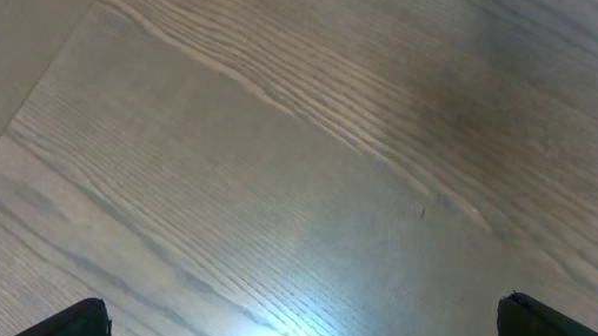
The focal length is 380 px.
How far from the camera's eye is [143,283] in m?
0.394

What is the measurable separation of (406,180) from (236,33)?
0.800 feet

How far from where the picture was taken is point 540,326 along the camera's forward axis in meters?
0.074

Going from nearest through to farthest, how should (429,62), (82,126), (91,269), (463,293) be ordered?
(463,293) < (429,62) < (91,269) < (82,126)

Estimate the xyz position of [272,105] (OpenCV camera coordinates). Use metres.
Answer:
(-0.027, -0.066, 0.404)

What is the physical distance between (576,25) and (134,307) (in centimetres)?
52.3

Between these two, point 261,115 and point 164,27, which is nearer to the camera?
point 261,115

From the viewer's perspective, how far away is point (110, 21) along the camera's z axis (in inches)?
18.06

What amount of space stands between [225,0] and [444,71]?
25.2cm

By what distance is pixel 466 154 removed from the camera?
0.360 metres

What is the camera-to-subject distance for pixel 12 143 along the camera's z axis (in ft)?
1.485

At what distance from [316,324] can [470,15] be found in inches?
13.52

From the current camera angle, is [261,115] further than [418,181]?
Yes

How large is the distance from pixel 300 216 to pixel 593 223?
268mm

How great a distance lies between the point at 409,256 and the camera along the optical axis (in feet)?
1.158

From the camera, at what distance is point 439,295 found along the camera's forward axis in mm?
342

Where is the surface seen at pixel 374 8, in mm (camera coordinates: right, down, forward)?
(80, -168, 404)

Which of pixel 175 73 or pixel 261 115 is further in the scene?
pixel 175 73

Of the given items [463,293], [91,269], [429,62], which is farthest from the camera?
[91,269]

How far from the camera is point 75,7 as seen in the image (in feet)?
1.497

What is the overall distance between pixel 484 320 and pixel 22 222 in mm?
489

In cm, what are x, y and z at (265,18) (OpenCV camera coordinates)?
(-3.6, -16.4, 42.4)

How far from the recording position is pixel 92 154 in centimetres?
43.1
